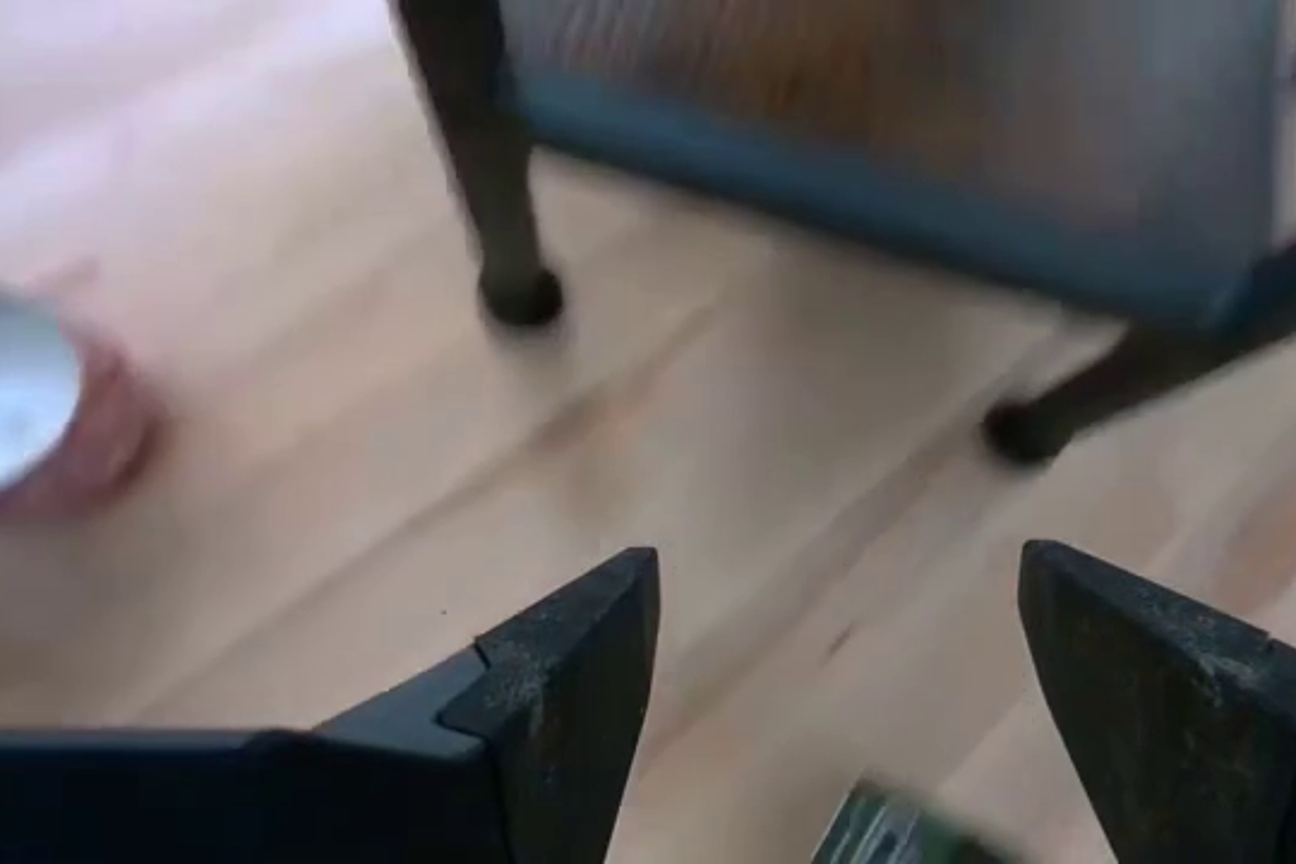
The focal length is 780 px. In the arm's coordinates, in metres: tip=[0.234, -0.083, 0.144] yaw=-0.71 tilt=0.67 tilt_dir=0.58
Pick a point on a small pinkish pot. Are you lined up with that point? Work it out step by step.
Small pinkish pot: pixel (68, 399)
Where the gripper would land if lowered vertically: (694, 627)
Gap right in the picture ≈ -0.170 m
Gap up in the picture ≈ 0.054 m
Picture right, in the arm's axes = (cos(yaw), sin(yaw)) = (cos(-0.71), sin(-0.71)) = (0.758, -0.652)
Picture up, in the arm's axes = (-sin(yaw), cos(yaw)) = (0.652, 0.758)
Move = gap right · picture right + gap up · picture up = -0.170 · (0.758, -0.652) + 0.054 · (0.652, 0.758) = (-0.094, 0.152) m
Target = tip + move = (0.234, -0.083) + (-0.094, 0.152) = (0.140, 0.069) m
Distance to move = √((-0.094)² + 0.152²) = 0.179 m
Lined up (within 0.02 m)? 0.179 ≥ 0.02, so no
